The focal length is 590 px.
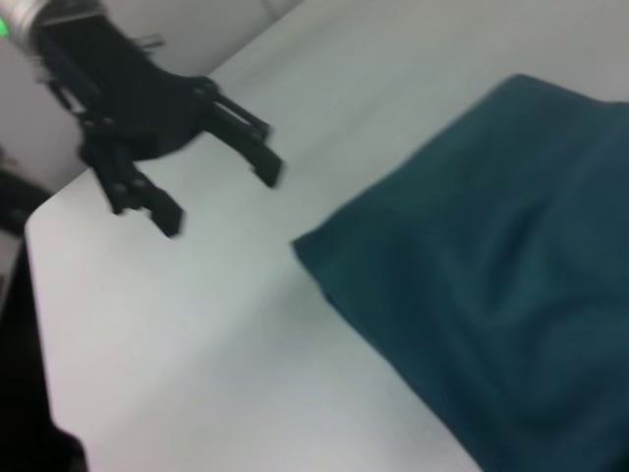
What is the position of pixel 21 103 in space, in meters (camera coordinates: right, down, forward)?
(-0.380, -0.171, 0.763)

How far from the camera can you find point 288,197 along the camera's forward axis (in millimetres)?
536

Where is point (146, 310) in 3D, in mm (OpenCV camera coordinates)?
(-153, 63, 528)

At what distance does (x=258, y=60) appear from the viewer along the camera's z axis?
30.52 inches

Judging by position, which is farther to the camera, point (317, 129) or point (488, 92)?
point (317, 129)

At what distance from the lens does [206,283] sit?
1.677 feet

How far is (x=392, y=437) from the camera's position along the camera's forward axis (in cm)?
33.5

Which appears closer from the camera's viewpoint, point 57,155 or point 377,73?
point 377,73

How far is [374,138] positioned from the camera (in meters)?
0.53

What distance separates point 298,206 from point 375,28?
10.51 inches

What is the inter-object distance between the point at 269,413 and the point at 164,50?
0.58 meters

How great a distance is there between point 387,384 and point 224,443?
0.381ft

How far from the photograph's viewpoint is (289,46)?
0.75 metres

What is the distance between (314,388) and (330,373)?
1.4 cm

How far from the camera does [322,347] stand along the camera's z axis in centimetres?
40.2

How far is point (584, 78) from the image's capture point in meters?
0.45

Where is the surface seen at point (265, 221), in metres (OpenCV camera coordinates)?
(-0.049, -0.015, 0.529)

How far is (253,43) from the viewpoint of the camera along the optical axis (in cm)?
82.7

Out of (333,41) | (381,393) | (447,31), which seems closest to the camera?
(381,393)

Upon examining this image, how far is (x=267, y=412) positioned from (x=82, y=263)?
34.5cm

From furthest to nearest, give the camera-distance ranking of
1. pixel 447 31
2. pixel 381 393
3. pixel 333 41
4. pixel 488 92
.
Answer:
pixel 333 41 → pixel 447 31 → pixel 488 92 → pixel 381 393

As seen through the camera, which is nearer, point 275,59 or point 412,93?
point 412,93

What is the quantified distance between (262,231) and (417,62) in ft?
0.74
